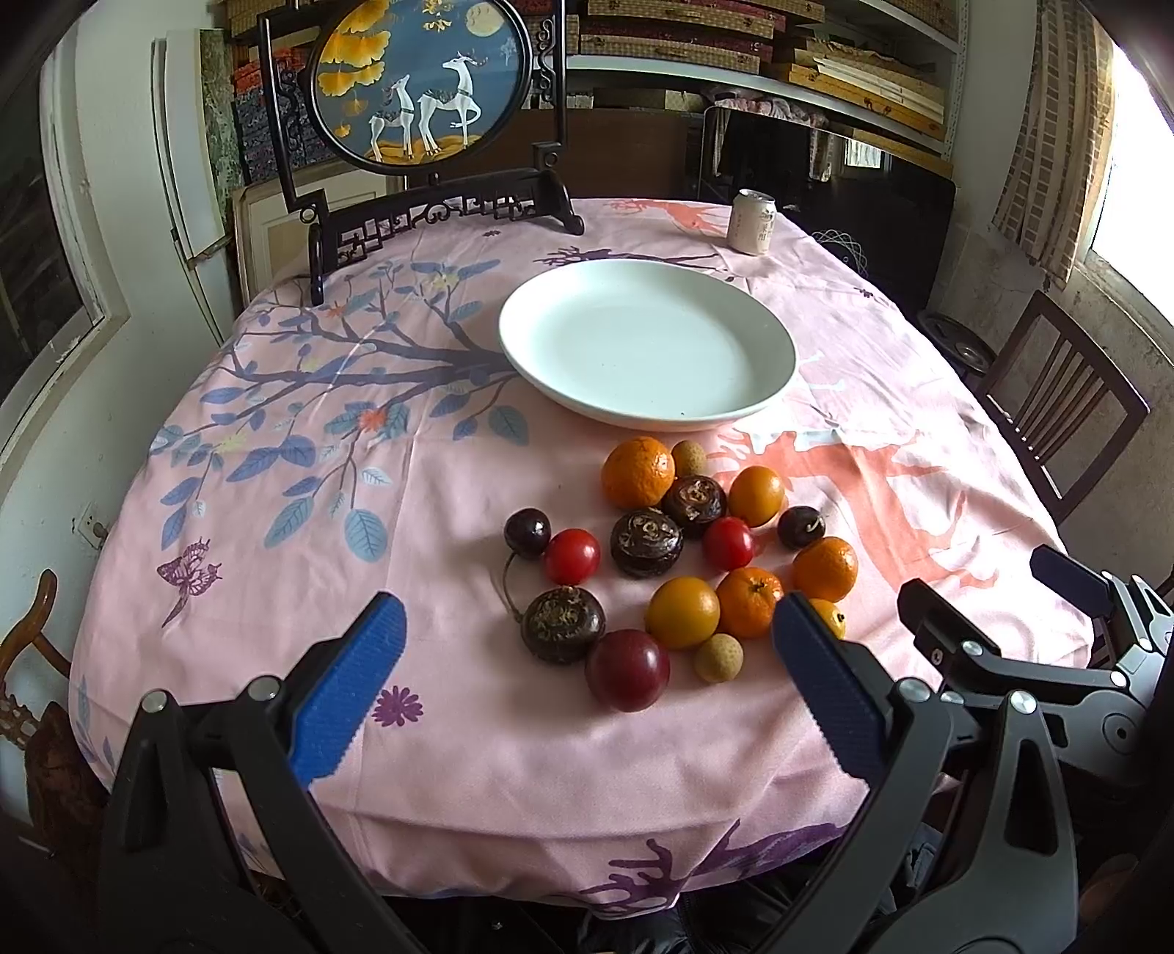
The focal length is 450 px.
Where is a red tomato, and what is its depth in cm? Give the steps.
Location: (572, 555)
Opposite edges: (549, 579), (592, 535)
Apparent span = sqrt((592 - 549)^2 + (579 - 535)^2) = 62 px
Physical span ≈ 3.2 cm
Depth = focal length * physical span / apparent span = 450 * 3.2 / 62 = 23.2 cm
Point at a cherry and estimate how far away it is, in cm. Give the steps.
Location: (527, 532)
Opposite edges: (516, 554), (538, 510)
Apparent span = sqrt((538 - 516)^2 + (554 - 510)^2) = 49 px
Physical span ≈ 2.7 cm
Depth = focal length * physical span / apparent span = 450 * 2.7 / 49 = 24.8 cm
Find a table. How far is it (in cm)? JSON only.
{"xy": [241, 558], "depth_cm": 23.6}
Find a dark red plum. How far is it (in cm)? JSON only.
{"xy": [628, 668], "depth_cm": 18.1}
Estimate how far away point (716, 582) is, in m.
0.244
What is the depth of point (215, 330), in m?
1.096
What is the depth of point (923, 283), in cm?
121.7
